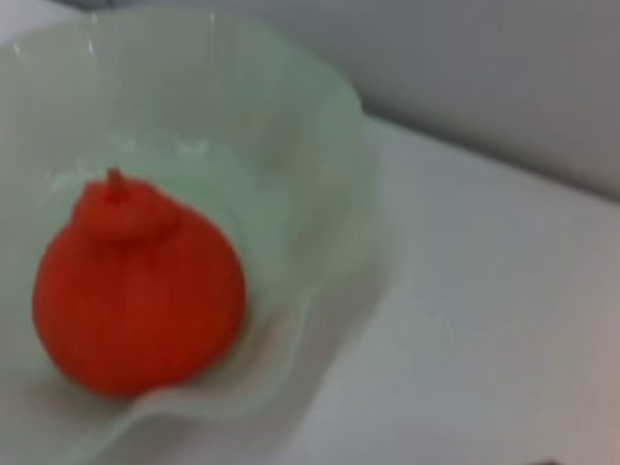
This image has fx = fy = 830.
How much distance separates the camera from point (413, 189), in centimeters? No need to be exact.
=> 40 centimeters
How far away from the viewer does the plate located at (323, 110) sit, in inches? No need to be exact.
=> 15 inches
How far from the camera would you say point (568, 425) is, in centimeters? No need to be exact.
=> 33 centimeters
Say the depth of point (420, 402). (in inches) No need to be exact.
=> 13 inches
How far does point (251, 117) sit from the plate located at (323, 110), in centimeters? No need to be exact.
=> 4 centimeters
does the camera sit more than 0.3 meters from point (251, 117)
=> yes
